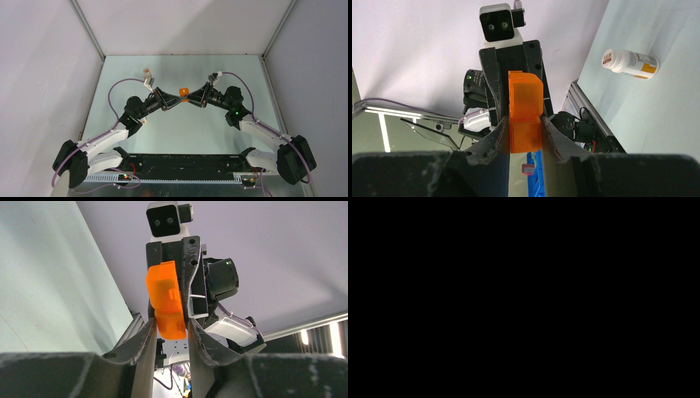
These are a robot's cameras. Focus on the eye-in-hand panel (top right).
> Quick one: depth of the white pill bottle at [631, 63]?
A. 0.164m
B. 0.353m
B.
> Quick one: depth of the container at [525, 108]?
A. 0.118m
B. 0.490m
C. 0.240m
A.
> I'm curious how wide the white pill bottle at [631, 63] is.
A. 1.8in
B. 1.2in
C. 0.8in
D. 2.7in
A.
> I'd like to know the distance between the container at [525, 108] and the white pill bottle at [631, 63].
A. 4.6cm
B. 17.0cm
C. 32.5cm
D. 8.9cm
C.
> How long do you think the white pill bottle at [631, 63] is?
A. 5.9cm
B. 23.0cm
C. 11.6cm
C.
